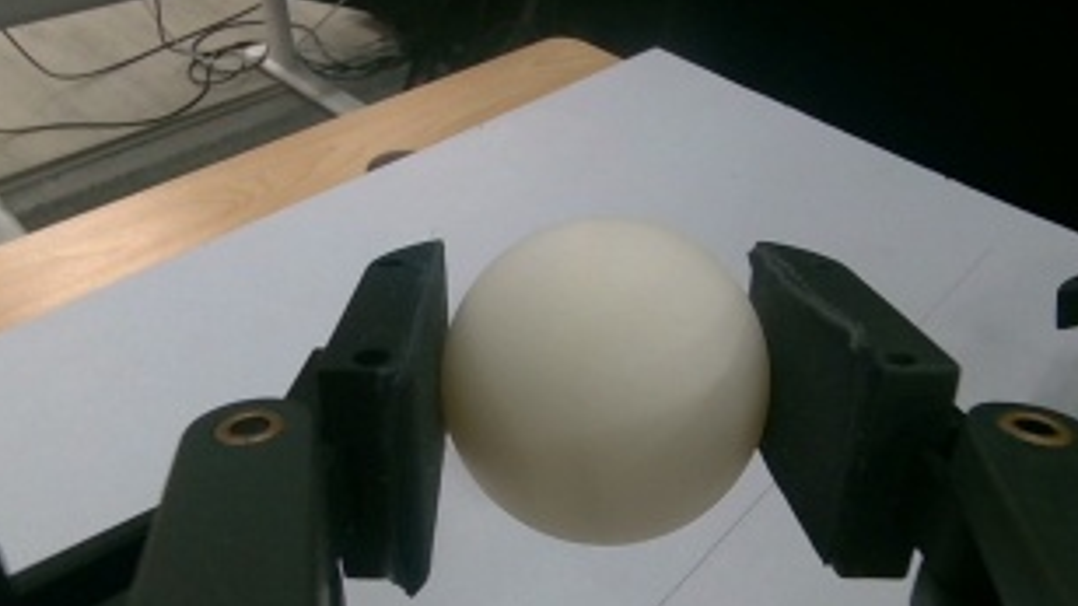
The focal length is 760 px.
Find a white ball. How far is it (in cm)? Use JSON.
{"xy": [603, 366], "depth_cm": 9.5}
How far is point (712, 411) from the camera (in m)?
0.098
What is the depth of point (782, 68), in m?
1.302
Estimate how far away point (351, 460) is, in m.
0.083
